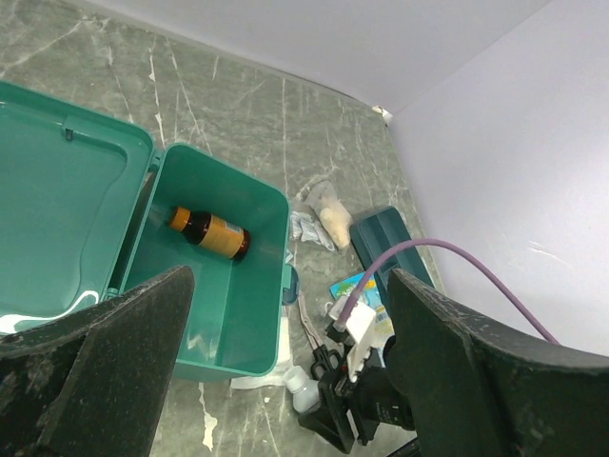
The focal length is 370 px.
**Question:** Before I pick it up, is the brown bottle located at (204, 228) wider than 7 centimeters? True or false?
**Answer:** false

**Question:** Actual length of the brown bottle located at (204, 228), please. Use cm. Number only.
**Answer:** 10

**Question:** Need depth of the white bottle located at (303, 387) from the camera. Use cm. Number only.
**Answer:** 49

**Question:** Find the depth of the brown bottle located at (204, 228). Use cm. Number only.
**Answer:** 46

